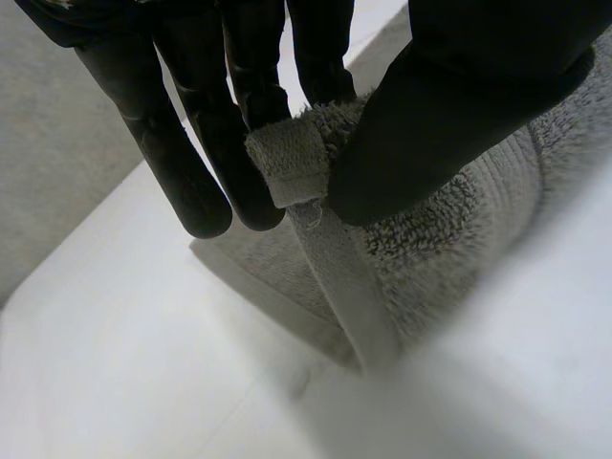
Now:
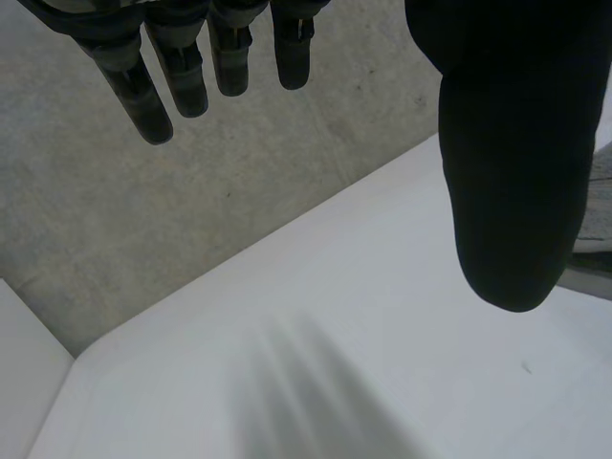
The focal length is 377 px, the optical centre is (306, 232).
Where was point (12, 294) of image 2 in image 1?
out of view
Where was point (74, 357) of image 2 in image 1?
out of view
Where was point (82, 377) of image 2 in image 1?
[18, 321]
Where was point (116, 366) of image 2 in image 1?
[50, 300]
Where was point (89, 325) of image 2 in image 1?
[2, 276]
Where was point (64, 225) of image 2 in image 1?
out of view
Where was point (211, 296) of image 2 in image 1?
[123, 213]
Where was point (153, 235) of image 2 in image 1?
[36, 169]
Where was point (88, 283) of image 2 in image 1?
out of view
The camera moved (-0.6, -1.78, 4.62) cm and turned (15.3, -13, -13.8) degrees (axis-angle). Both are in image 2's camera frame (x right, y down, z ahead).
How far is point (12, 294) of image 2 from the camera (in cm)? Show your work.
In image 1: out of view, so can't triangulate
Depth: about 55.5 cm
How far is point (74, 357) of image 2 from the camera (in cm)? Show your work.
In image 1: out of view, so can't triangulate
Depth: about 60.5 cm
